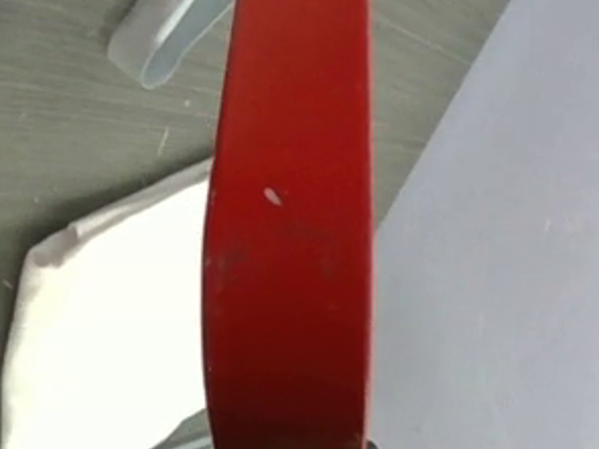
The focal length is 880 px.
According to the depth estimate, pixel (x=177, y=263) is 53.4 cm from the camera.
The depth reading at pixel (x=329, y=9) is 8.4 cm.
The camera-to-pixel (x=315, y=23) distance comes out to 8.3 cm.
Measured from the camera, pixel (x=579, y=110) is 78.0 cm away.
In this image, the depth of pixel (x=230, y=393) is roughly 7.2 cm.
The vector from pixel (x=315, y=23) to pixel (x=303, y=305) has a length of 2.7 cm.
